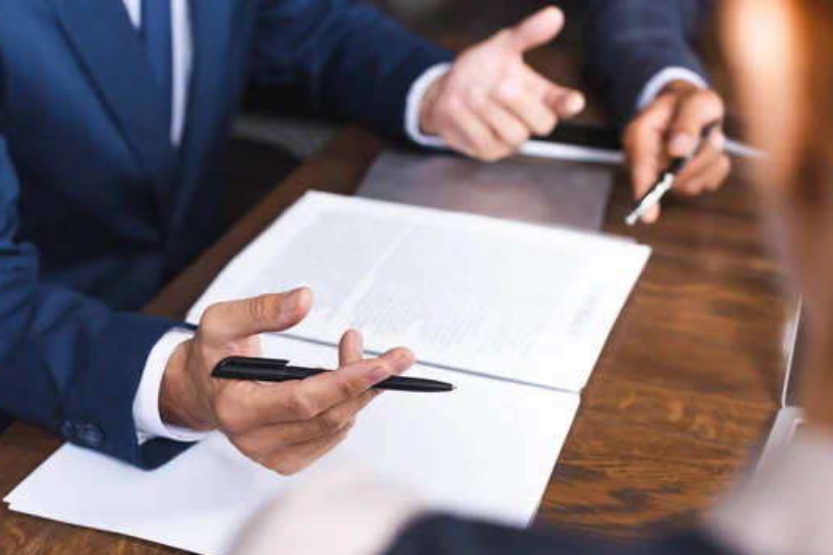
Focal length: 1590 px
The white document near (394,299) is more remote from the camera than the pen clip near (249,364) by 14.3 cm.
Checking the blank sheet of paper near (390,442) against the point at (760,541), the farther from the camera turns out to be the blank sheet of paper near (390,442).
In camera coordinates, the black pen near (302,373) has a depth of 86.5 cm.
Of the point at (176,504) and the point at (474,291), the more remote from the camera is the point at (474,291).
Along the camera's viewing axis, the white dress shirt cuff near (150,393) is 95.0 cm out.
The depth of the point at (347,294) is 102.5 cm.
